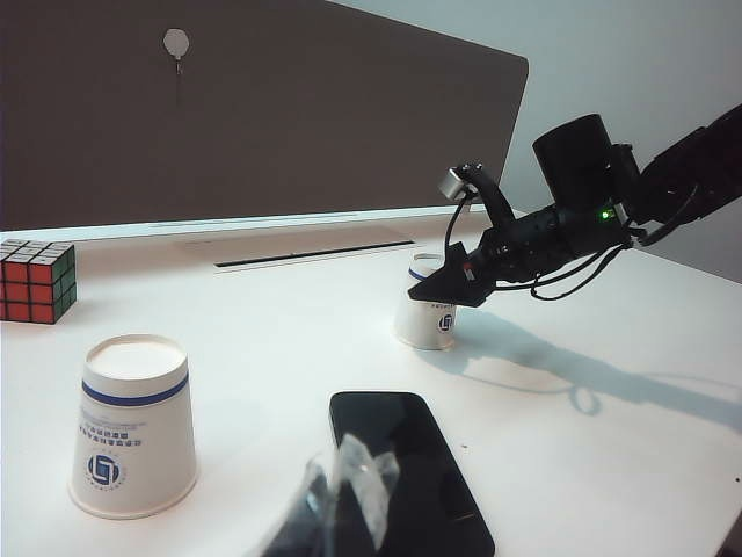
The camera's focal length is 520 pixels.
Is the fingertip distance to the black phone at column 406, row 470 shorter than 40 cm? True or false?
true

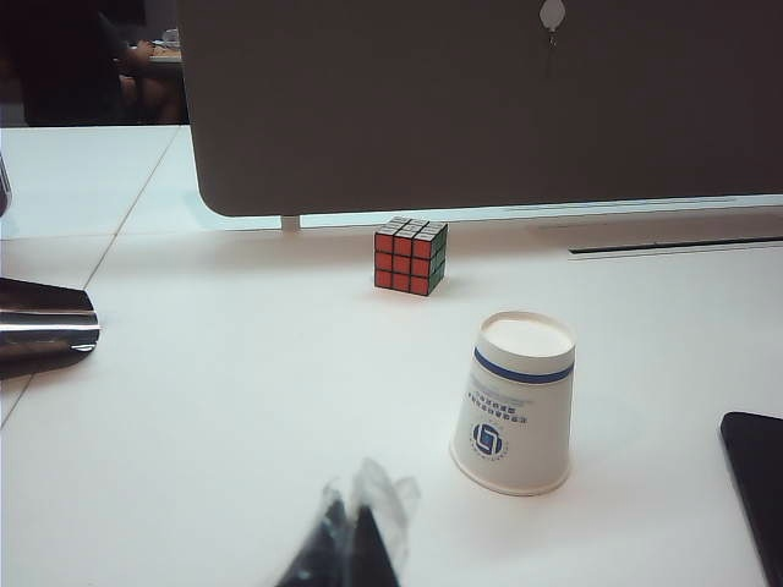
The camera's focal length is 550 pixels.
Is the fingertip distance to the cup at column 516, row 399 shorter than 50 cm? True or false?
true

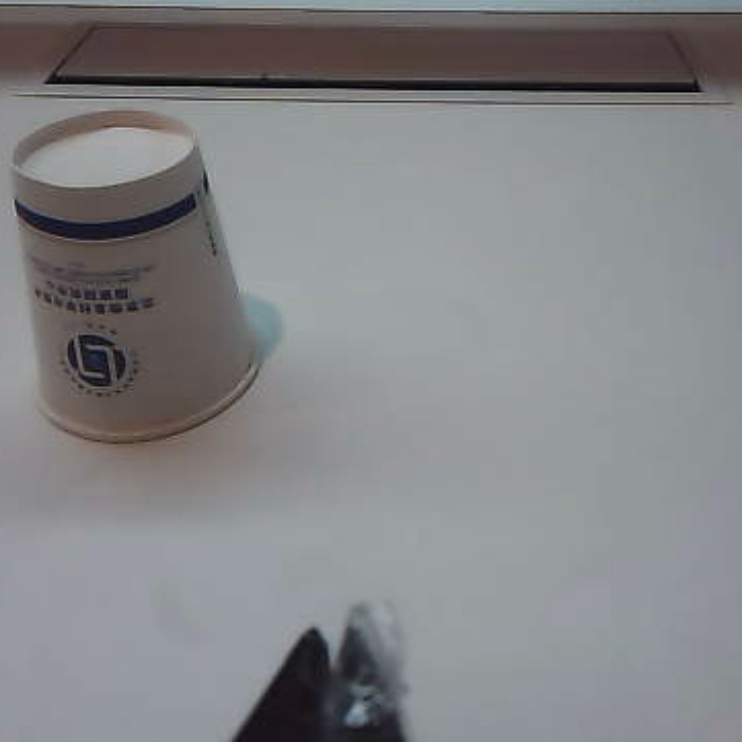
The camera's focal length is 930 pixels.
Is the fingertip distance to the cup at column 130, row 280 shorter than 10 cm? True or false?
false

